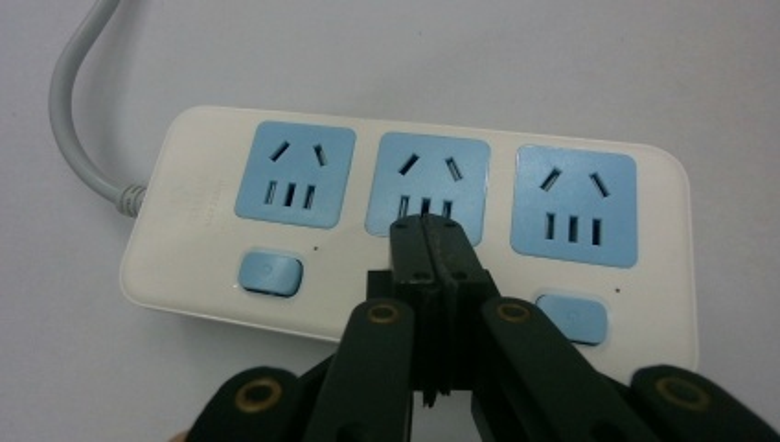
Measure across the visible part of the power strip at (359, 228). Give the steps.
Real span ~ 16.7 cm
Endpoints: (145, 202), (693, 270)
Apparent span = sqrt((693 - 145)**2 + (270 - 202)**2) = 552 px
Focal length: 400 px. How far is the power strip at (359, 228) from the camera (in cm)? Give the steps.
Depth = focal length * real span / apparent span = 400 * 16.7 / 552 = 12.1 cm
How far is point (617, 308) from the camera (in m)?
0.11
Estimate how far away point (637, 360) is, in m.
0.10
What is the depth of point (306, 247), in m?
0.12
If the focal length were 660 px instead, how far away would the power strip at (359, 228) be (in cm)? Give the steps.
Depth = focal length * real span / apparent span = 660 * 16.7 / 552 = 20.0 cm
